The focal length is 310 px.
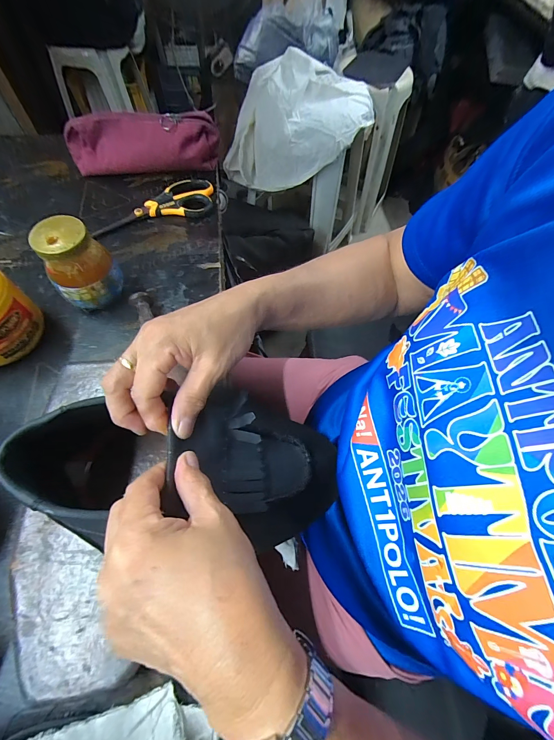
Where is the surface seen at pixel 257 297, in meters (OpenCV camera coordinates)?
(-0.015, -0.059, 0.251)

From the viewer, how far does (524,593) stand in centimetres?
13.9

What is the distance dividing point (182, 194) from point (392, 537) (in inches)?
20.46

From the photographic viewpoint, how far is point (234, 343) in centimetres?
23.5

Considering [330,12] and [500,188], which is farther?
[330,12]

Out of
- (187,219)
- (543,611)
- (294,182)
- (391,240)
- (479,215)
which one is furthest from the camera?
(294,182)

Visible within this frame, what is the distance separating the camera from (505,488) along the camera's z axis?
0.15 m

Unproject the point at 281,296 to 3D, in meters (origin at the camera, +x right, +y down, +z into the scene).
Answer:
(0.004, -0.064, 0.267)

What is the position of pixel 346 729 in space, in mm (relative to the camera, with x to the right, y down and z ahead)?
(33, 167, 144)

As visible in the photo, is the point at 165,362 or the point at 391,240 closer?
the point at 165,362

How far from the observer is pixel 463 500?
6.65 inches

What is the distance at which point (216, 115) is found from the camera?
4.544ft

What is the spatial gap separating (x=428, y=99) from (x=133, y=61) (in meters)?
1.30

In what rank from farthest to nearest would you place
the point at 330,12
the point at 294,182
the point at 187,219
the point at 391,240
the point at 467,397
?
the point at 330,12, the point at 294,182, the point at 187,219, the point at 391,240, the point at 467,397

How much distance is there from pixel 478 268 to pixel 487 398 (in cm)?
8.0

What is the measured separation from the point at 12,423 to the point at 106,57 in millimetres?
1634

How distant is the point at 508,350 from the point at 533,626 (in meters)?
0.13

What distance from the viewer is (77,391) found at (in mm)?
320

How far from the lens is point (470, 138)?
1314 millimetres

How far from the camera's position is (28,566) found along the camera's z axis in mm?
247

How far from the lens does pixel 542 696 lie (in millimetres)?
134

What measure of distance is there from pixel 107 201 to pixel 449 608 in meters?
0.62

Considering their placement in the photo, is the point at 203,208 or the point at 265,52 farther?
the point at 265,52
